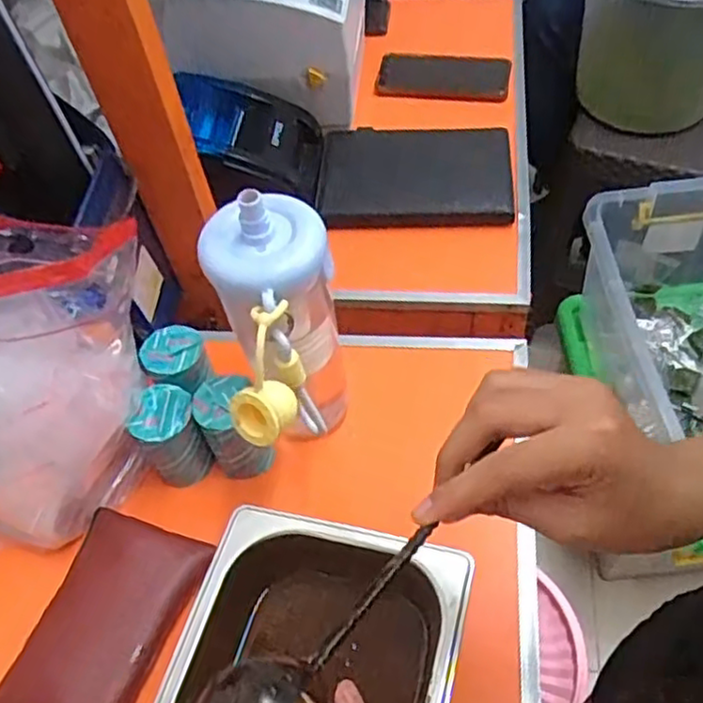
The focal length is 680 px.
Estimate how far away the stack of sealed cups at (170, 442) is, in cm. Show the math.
Edge pixels: (149, 385), (186, 487)
True size ≈ 8.6 cm
Apparent size = √((186 − 149)² + (487 − 385)²) = 109 px
Depth = focal length × true size / apparent size = 680 × 8.6 / 109 = 53.7 cm
